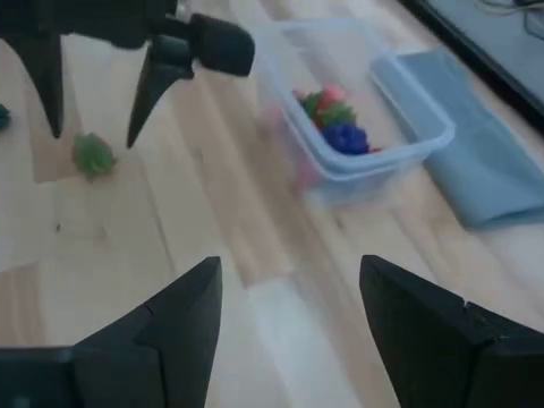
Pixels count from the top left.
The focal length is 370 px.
Question: What's the camera depth reading for the point at <65, 239>? Use metres.
Answer: 0.279

Question: How far off is the point at <43, 279> from whoever took this picture? Use metres.
Answer: 0.259

Question: Estimate, in the real 3D scene, the distance from the point at <67, 128> to the point at <324, 263>. Use metres.
Answer: 0.268

Question: Give me the depth of the point at <67, 128>. Use metres.
Answer: 0.341

